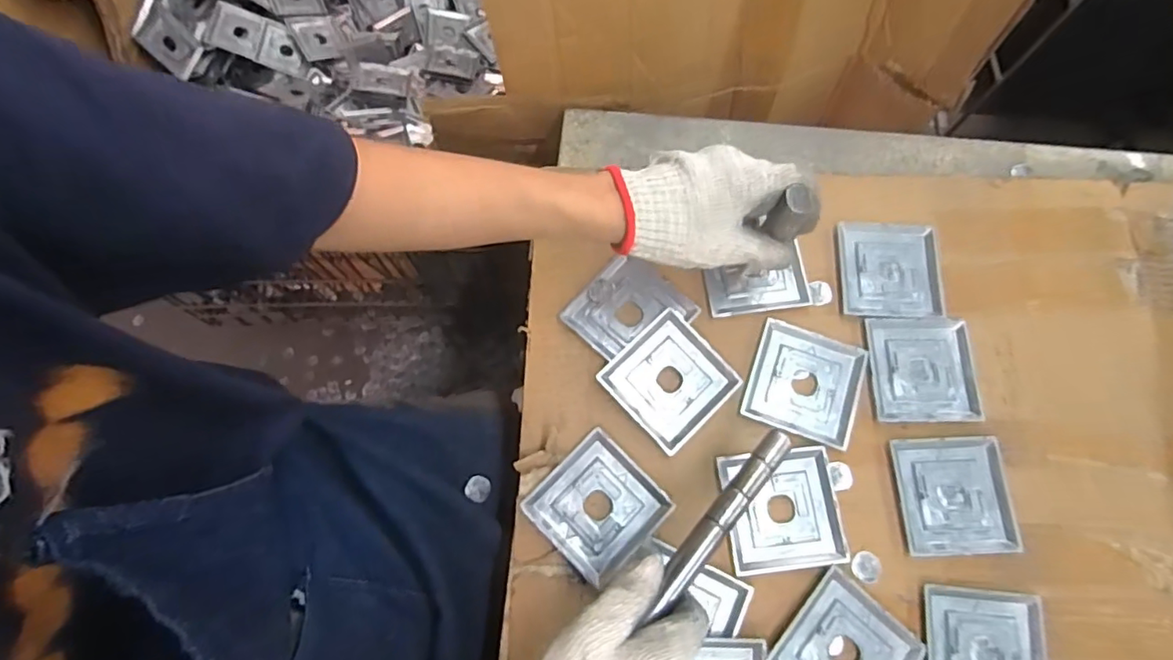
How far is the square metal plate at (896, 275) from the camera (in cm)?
52.5
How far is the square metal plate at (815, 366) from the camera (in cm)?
49.0
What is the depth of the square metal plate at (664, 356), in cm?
48.8
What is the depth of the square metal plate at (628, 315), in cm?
50.6
